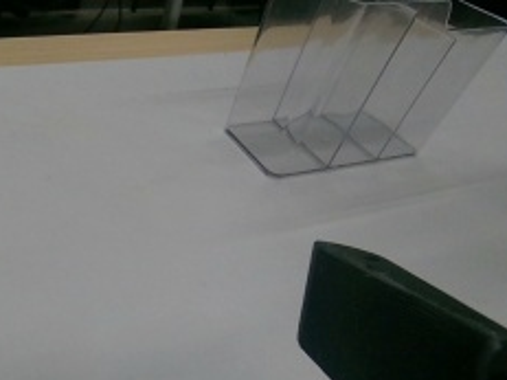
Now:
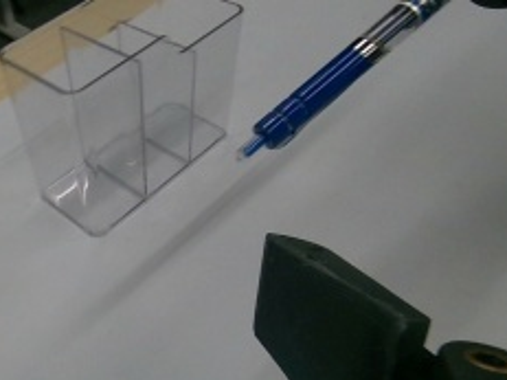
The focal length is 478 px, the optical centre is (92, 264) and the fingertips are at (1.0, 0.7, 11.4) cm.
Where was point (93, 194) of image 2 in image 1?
[276, 146]
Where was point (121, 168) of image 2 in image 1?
[310, 139]
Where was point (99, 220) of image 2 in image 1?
[278, 166]
